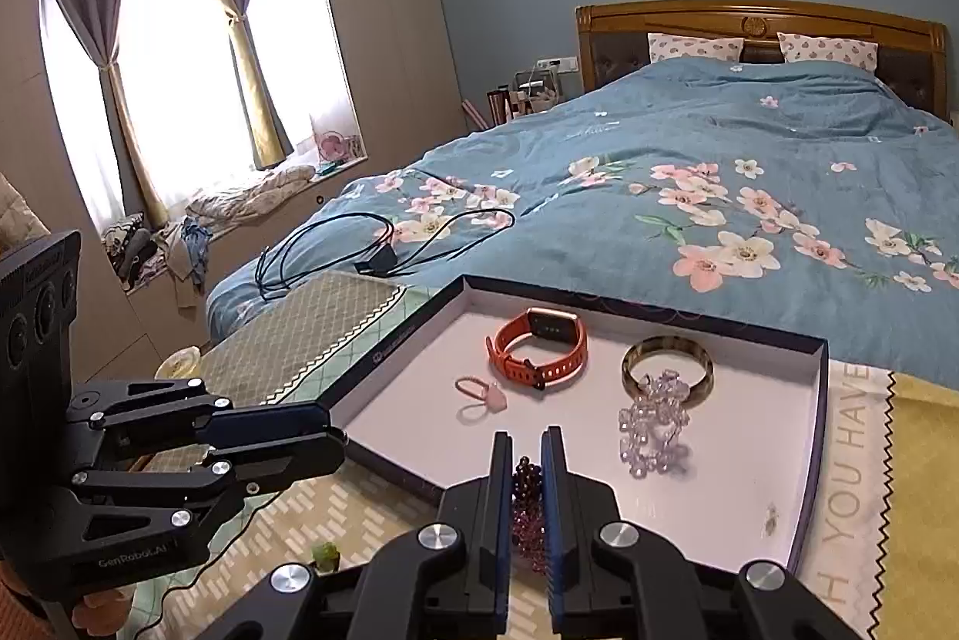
**Question:** Let's figure out how wide the orange watch @ [560, 326] is. Use centimetres.
**Answer:** 6.8 cm

**Question:** Give me the depth of the orange watch @ [560, 326]. Use centimetres.
**Answer:** 34.7 cm

**Question:** What's the distance between the tray @ [740, 500] and the orange watch @ [560, 326]? Use centimetres.
**Answer:** 18.0 cm

